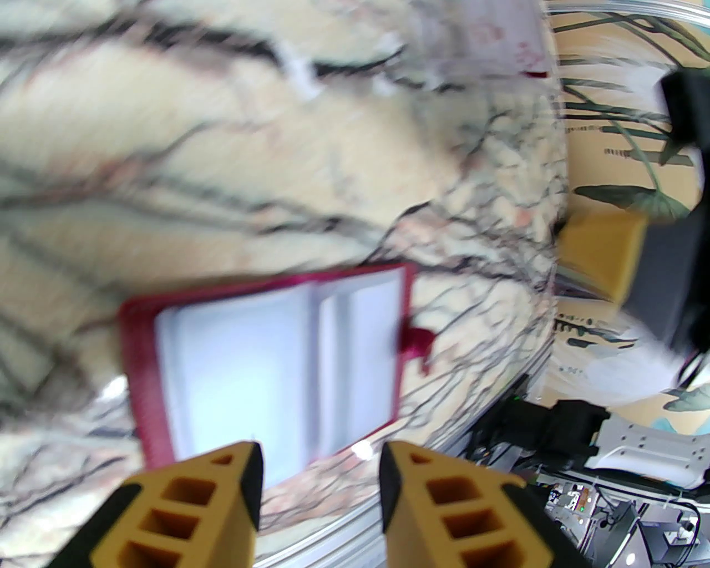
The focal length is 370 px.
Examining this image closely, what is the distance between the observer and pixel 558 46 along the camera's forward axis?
529mm

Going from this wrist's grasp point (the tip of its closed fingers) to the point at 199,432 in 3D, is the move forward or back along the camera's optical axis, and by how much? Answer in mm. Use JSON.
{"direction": "forward", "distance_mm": 40}

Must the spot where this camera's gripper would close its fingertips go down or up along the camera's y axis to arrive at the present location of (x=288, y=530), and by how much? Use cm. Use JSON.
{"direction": "down", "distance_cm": 11.0}

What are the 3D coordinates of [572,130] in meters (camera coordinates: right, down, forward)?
(0.494, -0.280, 0.554)

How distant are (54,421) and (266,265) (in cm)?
10.4

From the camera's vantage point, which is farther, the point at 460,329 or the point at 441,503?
the point at 460,329

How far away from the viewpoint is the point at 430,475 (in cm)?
6.8

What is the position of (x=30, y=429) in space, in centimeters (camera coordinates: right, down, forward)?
(-10.1, 5.4, 8.6)

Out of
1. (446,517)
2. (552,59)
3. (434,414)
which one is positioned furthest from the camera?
(552,59)

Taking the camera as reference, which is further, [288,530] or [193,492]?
[288,530]

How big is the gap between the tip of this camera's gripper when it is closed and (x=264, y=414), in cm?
6.2

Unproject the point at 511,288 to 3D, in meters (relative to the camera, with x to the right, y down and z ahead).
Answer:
(0.203, 0.016, 0.356)

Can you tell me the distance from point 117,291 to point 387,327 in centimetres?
13.4

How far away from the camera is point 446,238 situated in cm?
24.0

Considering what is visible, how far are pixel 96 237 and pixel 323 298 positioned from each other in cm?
9.5

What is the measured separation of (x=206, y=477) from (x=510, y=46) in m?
0.278

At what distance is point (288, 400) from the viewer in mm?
155

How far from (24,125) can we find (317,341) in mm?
143

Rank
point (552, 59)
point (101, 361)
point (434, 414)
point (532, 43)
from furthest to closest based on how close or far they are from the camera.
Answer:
point (552, 59) → point (434, 414) → point (532, 43) → point (101, 361)

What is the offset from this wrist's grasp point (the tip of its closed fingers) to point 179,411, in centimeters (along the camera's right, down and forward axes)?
(-4.8, 0.7, 3.4)

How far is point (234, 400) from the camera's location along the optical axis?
139 millimetres

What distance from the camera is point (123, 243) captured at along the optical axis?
107 mm

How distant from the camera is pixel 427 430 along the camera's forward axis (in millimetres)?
273

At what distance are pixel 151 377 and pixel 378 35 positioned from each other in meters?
0.197

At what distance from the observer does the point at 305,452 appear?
169mm

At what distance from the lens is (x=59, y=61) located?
0.254 ft

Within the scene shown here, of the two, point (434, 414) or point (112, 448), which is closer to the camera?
point (112, 448)
